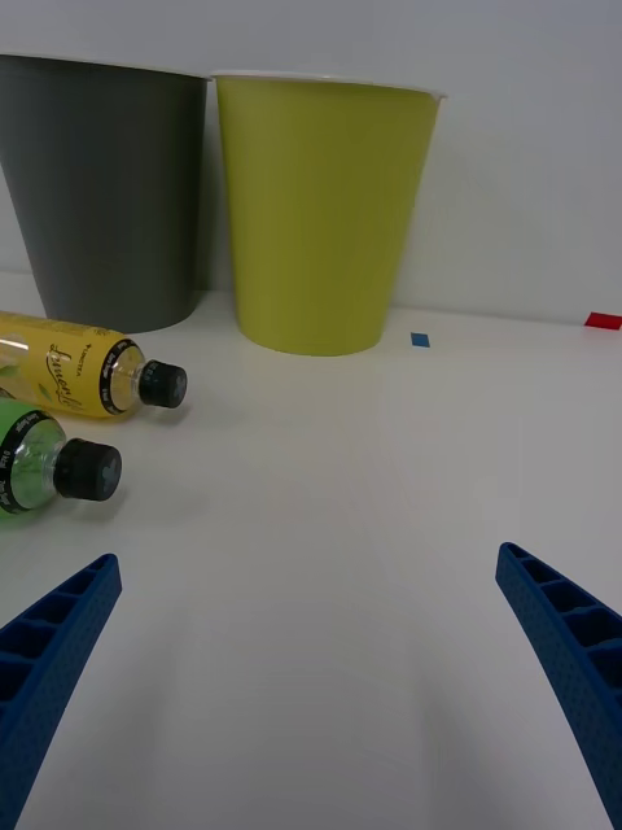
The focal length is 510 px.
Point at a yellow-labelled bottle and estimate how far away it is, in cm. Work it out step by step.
Location: (52, 365)
Endpoints: (82, 414), (97, 328)
Size in the image = sqrt((97 - 82)^2 + (414 - 328)^2) = 87 px
True size: about 6.1 cm
Distance = focal length * true size / size in the image = 510 * 6.1 / 87 = 35.8 cm
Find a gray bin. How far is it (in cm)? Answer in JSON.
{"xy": [104, 191], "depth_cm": 42.9}
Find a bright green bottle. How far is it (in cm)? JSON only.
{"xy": [35, 457], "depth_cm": 25.8}
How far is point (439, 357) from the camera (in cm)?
52.3
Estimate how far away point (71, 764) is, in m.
0.181
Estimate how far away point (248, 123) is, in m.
0.400
